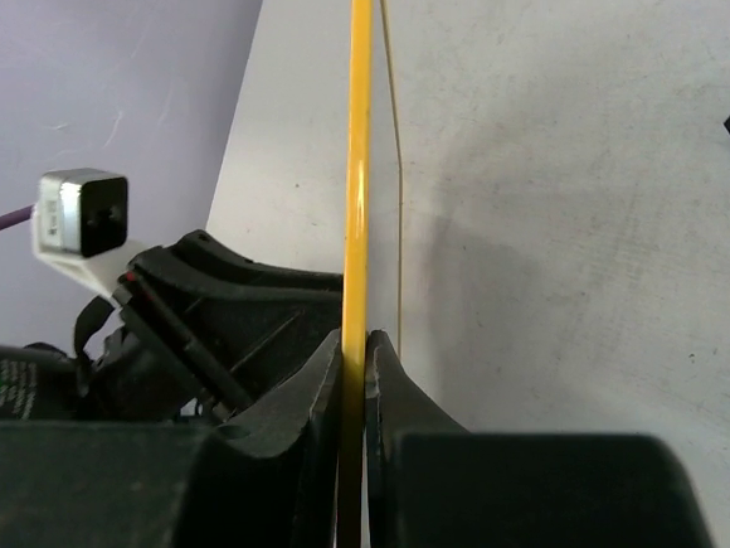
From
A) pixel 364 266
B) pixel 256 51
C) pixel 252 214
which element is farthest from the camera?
pixel 256 51

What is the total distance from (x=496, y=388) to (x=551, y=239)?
99 millimetres

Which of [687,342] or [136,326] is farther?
[136,326]

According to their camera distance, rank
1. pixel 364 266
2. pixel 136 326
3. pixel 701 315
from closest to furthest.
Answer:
pixel 364 266 → pixel 701 315 → pixel 136 326

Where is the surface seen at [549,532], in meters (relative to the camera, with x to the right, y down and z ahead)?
(0.012, 0.016, 0.030)

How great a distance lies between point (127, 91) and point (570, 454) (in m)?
0.80

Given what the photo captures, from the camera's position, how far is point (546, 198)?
30.3 cm

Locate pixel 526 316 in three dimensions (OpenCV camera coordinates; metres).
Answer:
(0.100, 0.026, 0.301)

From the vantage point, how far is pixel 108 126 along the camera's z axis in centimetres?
70.4

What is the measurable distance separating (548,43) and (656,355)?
20.9 centimetres

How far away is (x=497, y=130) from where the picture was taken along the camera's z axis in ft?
1.12

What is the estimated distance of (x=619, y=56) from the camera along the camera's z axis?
27.9 cm

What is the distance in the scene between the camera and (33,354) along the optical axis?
265 millimetres

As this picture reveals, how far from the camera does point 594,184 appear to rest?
0.28 m

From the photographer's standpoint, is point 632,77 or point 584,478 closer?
point 584,478

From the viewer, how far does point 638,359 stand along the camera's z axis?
0.24 metres

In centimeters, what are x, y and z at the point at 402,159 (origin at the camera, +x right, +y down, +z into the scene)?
(3.2, -9.7, 41.9)

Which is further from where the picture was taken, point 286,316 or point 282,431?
point 286,316

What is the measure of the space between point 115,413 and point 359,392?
0.23 m

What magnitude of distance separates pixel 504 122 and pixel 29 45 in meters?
0.62

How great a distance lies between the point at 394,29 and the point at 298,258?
0.796 ft

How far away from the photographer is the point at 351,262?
4.82 inches

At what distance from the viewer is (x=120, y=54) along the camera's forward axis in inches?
27.15
